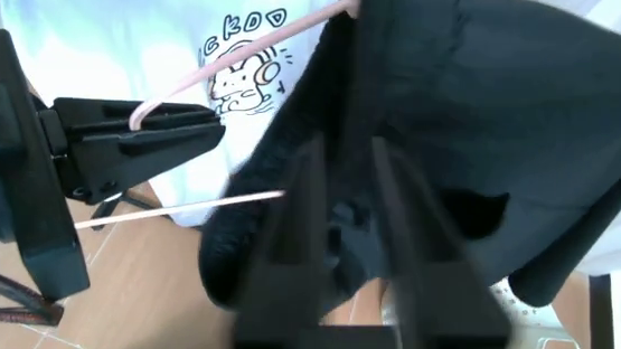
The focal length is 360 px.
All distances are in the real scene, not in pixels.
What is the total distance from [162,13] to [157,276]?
2.961 ft

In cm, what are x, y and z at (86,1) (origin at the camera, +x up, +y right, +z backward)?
(19.3, -24.9, -40.4)

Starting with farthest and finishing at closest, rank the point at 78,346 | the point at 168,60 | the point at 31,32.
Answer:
the point at 78,346 → the point at 168,60 → the point at 31,32

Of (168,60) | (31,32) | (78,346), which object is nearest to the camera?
(31,32)

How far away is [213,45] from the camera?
57.1 cm

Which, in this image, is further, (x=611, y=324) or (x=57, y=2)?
(x=611, y=324)

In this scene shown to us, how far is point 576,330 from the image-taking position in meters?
1.156

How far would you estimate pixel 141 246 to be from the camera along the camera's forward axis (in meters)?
1.187

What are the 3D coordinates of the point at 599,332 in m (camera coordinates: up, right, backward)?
(-0.498, 0.907, -1.113)

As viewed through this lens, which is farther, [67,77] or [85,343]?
[85,343]

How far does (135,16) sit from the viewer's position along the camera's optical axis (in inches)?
18.10

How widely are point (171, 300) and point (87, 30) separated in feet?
2.997

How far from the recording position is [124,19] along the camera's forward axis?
1.485 feet

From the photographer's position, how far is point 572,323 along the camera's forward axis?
46.02 inches

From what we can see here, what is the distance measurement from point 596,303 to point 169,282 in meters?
1.374

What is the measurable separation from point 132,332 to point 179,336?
132 mm

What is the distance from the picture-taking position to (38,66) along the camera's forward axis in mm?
404

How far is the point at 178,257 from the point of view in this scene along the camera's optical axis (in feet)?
3.908

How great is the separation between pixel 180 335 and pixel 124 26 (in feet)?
3.053

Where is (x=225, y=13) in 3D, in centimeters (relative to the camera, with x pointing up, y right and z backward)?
(24.1, -12.7, -54.3)

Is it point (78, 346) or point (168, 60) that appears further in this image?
point (78, 346)

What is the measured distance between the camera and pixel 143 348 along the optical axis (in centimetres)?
106.2

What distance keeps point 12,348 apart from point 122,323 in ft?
0.880
